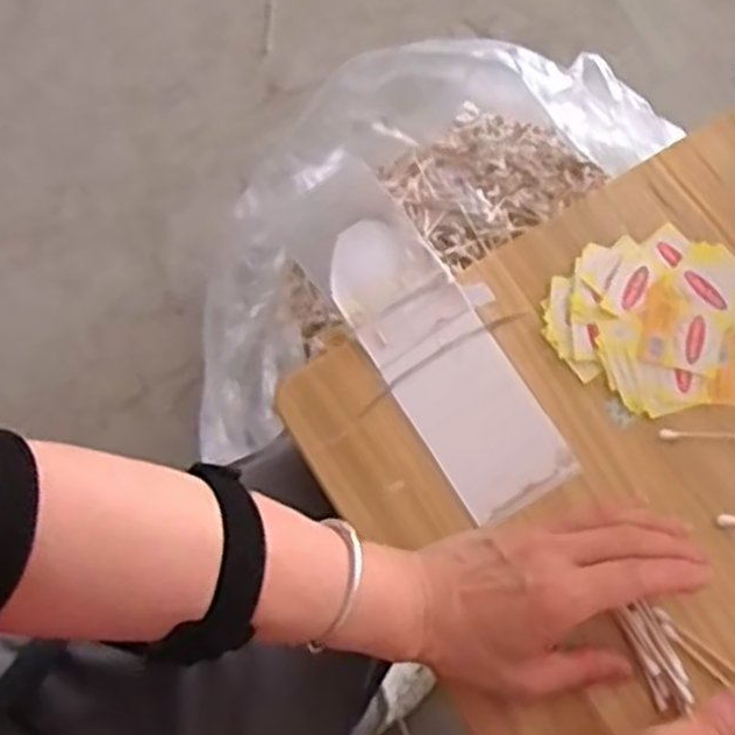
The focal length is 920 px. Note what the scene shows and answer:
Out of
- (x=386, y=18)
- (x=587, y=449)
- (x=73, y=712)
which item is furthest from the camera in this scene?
(x=386, y=18)

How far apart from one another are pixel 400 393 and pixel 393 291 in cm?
5.8

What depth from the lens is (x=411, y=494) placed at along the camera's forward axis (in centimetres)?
47.4

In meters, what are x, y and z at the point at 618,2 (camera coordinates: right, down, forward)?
(0.333, -0.483, 1.194)

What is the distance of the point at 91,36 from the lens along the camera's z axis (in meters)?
1.28

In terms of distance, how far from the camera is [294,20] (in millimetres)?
1250

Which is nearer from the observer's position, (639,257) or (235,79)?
(639,257)

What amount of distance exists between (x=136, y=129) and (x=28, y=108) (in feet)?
0.54

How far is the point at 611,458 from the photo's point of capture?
474 mm

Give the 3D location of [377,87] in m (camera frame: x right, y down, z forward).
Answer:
(0.012, -0.279, 0.918)

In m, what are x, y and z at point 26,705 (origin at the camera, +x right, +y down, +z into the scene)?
(-0.149, 0.149, 0.423)

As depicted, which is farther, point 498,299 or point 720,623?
point 498,299

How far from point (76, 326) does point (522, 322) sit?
2.524ft

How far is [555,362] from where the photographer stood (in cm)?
48.9

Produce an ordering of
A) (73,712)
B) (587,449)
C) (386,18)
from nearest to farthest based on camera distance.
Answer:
(73,712)
(587,449)
(386,18)

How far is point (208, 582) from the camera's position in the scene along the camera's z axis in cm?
36.2

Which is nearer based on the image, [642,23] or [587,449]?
[587,449]

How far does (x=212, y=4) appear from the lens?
126.1 cm

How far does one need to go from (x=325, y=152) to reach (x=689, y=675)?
2.184 ft

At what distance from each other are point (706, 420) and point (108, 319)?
2.683ft

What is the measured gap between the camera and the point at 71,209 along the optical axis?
1.20 m

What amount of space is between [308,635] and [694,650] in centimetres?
18.8

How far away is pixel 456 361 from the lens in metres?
0.50
